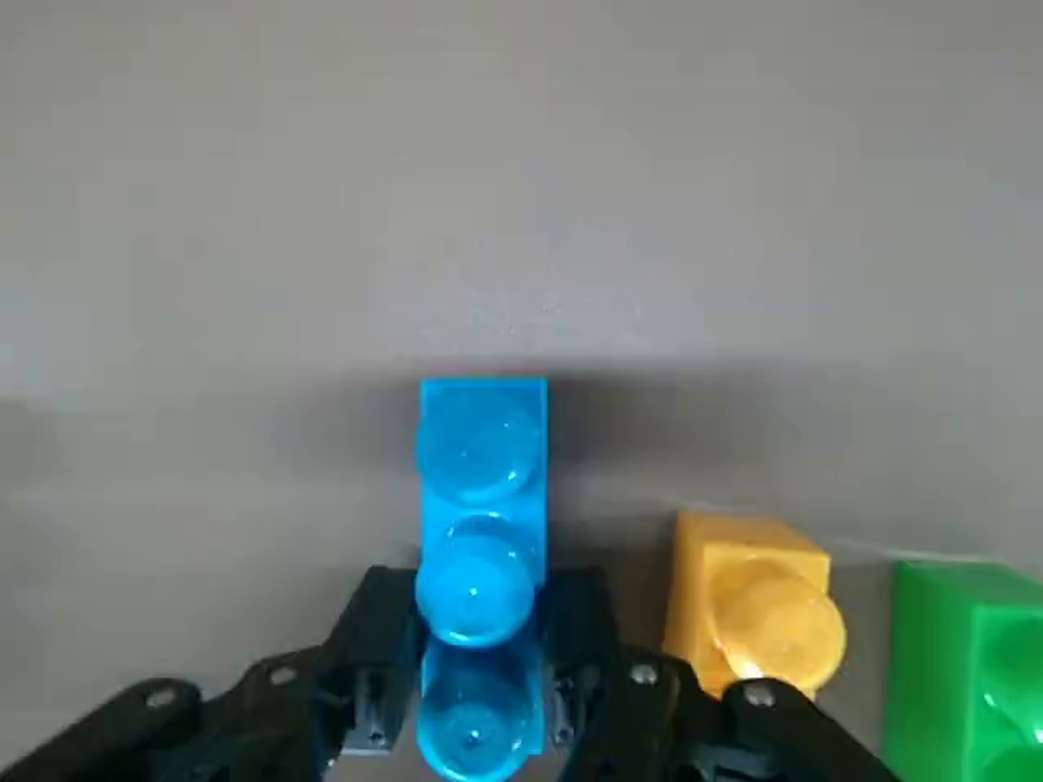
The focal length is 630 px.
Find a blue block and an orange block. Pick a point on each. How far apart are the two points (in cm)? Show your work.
Blue block: at (483, 427), depth: about 14.1 cm
Orange block: at (752, 611), depth: about 13.9 cm
Offset in the image plane: about 7.2 cm
Depth offset = 14.1 - 13.9 = 0.2 cm
Total distance = sqrt(offset in the image plane^2 + depth offset^2) = sqrt(7.2^2 + 0.2^2) = 7.2 cm
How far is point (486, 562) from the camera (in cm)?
12.9
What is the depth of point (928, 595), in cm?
17.2
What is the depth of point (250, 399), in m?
0.195
